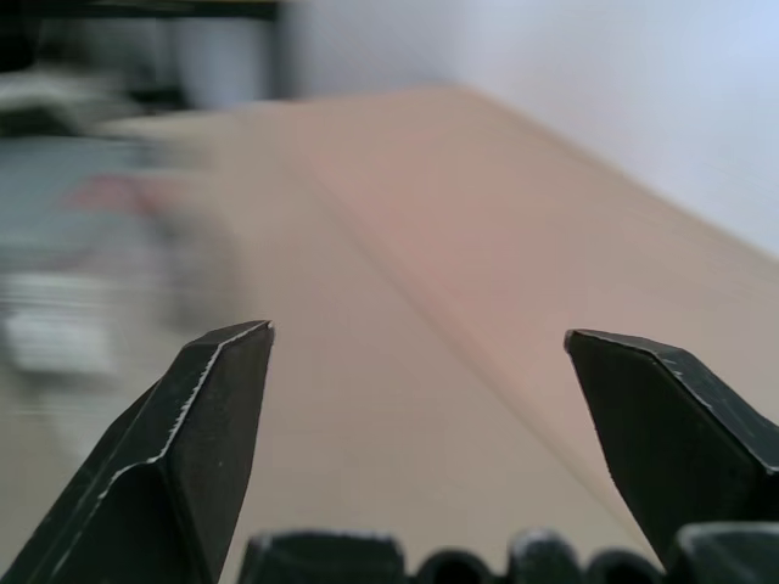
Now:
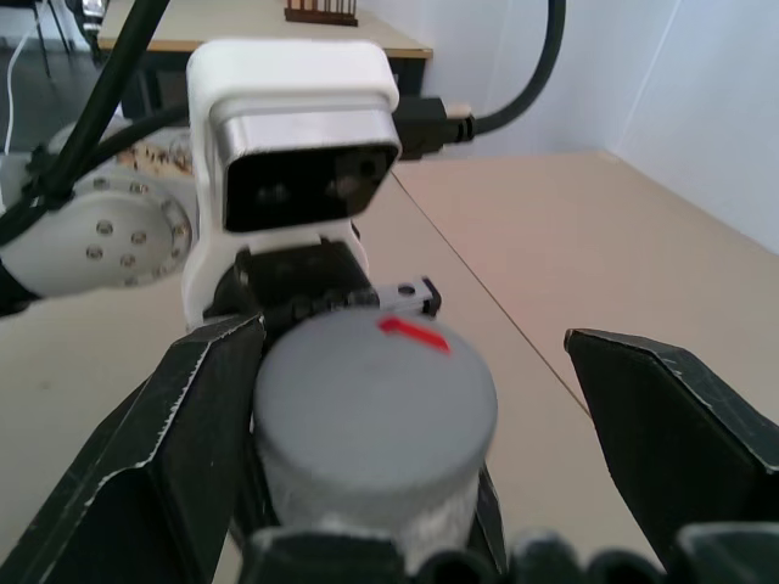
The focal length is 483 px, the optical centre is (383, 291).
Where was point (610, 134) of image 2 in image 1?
[456, 63]
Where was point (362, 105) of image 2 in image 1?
out of view
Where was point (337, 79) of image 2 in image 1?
out of view
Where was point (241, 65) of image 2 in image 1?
out of view
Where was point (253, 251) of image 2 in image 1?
out of view
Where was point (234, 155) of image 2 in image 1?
out of view
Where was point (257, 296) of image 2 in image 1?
out of view
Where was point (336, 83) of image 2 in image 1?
out of view
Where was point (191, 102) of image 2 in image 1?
out of view
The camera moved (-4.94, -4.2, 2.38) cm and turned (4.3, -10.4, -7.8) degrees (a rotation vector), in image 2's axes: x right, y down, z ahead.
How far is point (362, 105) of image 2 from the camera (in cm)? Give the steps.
Match in image 1: out of view, so can't triangulate
Estimated depth ~ 10.3 cm
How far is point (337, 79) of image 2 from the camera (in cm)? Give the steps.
Match in image 1: out of view, so can't triangulate
Estimated depth ~ 10.0 cm
